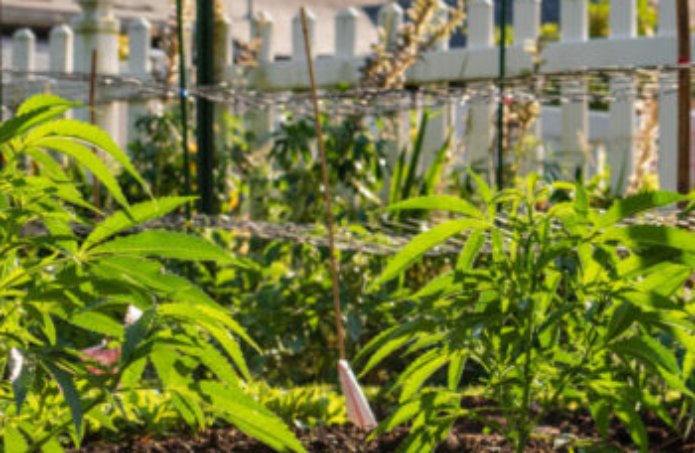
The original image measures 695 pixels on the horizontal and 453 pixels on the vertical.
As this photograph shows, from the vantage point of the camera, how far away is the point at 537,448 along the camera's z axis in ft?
13.1

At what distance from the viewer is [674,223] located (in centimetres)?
483

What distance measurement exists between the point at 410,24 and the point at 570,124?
3.44ft

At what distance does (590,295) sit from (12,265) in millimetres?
1334

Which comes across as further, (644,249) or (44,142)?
(644,249)

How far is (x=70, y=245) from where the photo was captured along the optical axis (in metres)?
2.65

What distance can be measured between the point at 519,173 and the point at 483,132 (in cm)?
37

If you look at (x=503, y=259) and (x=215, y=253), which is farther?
(x=503, y=259)

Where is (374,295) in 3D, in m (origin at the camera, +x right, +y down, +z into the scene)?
(0.11, 0.29, 6.00)

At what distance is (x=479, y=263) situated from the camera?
5.29m

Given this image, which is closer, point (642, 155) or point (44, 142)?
point (44, 142)

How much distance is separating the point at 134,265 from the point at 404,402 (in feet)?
3.27

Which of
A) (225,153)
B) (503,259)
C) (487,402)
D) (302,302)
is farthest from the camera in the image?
(225,153)

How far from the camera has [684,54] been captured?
5425mm

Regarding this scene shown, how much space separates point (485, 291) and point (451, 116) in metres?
4.74

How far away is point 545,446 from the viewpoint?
13.2ft

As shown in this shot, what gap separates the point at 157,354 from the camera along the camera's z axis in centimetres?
271

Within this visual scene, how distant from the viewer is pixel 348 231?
5675 mm

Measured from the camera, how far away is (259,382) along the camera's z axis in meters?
5.43

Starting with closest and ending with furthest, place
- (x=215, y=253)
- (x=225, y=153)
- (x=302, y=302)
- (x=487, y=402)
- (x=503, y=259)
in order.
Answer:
1. (x=215, y=253)
2. (x=503, y=259)
3. (x=487, y=402)
4. (x=302, y=302)
5. (x=225, y=153)

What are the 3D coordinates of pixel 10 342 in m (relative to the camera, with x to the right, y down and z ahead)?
(-0.66, 0.23, 2.73)

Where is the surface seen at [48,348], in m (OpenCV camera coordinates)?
(-0.57, 0.23, 2.66)

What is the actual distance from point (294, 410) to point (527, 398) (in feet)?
5.19
